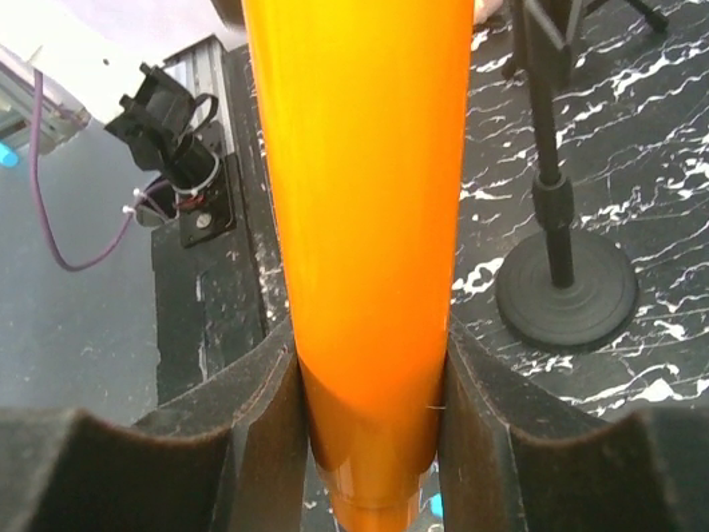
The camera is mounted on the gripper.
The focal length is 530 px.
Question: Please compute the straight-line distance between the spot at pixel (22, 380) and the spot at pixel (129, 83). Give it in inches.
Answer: 14.0

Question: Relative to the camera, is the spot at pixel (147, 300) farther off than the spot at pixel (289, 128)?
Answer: Yep

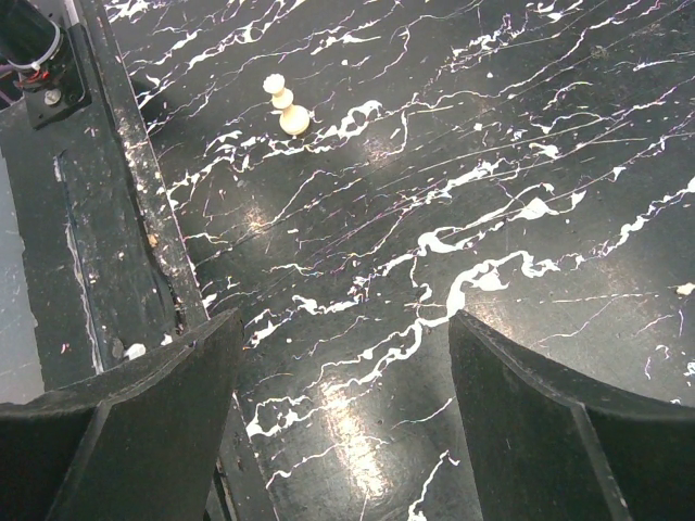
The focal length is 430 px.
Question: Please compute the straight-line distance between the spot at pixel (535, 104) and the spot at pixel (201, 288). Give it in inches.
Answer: 11.8

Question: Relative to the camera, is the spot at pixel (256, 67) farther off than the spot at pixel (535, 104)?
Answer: Yep

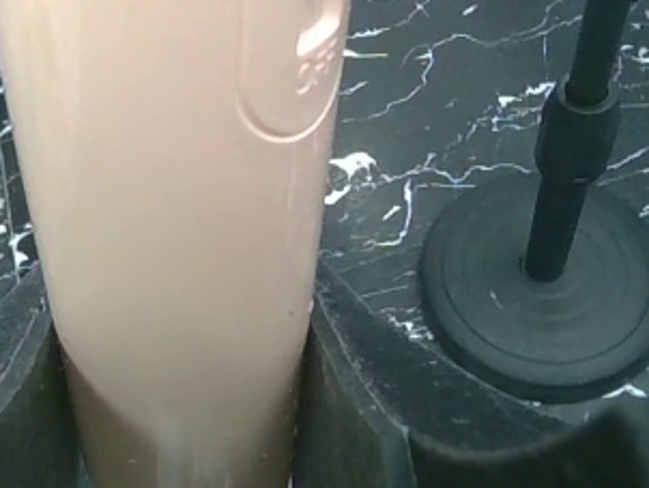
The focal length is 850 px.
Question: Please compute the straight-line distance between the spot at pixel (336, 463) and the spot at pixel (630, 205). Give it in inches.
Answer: 14.1

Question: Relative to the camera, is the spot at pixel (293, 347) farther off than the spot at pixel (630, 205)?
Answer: Nope

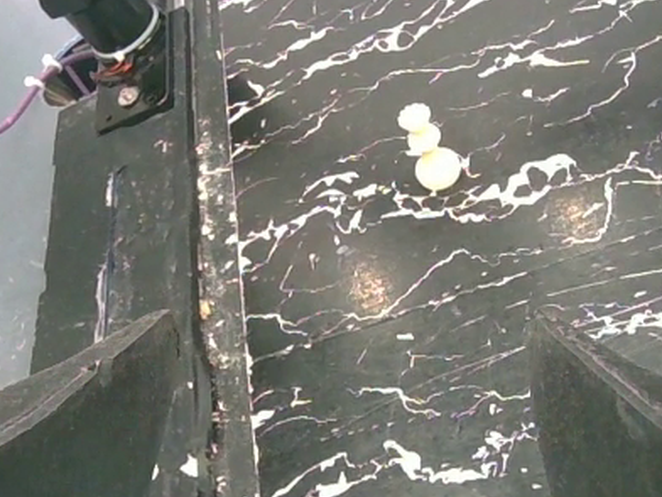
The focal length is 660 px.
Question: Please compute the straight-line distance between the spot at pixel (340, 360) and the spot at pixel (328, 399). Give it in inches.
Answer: 0.8

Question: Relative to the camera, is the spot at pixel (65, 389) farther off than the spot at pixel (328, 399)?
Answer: Nope

